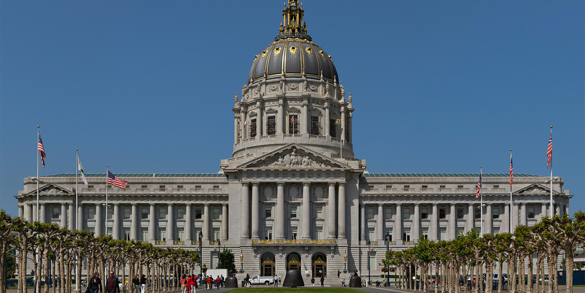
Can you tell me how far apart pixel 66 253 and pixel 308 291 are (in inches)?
942

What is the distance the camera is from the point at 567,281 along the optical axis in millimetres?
52844

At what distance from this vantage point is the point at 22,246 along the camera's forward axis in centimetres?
5822

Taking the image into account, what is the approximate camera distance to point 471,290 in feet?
242

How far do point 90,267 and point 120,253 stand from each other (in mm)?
6746

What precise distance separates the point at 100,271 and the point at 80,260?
28.0 ft

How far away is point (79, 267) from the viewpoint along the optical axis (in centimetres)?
6712

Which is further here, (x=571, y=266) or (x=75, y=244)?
(x=75, y=244)

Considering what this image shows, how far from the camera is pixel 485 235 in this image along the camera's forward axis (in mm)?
71188

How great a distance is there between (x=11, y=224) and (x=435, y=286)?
4328cm

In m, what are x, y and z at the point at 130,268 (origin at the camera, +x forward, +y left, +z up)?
(79.88, 17.64, -13.25)

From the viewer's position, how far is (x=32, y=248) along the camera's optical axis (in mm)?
67688

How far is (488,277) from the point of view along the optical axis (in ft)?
218

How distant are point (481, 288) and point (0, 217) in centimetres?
4467

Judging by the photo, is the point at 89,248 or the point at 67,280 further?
the point at 89,248

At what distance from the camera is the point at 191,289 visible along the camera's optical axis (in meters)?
67.1

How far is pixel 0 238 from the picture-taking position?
5478 cm

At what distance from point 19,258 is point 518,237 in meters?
41.0

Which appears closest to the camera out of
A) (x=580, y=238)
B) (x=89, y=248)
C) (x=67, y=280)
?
(x=580, y=238)

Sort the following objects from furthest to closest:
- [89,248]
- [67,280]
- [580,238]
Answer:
[89,248], [67,280], [580,238]

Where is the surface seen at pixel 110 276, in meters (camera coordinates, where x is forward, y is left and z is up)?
(51.53, 12.79, -9.12)

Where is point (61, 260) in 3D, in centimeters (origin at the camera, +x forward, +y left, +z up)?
(6700, 2105, -1037)

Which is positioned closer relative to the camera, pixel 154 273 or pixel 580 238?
pixel 580 238
